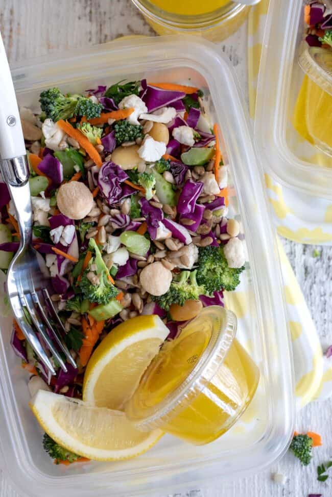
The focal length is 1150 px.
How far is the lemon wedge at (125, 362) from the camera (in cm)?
60.2
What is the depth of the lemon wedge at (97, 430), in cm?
60.9
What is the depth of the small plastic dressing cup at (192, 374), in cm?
59.3
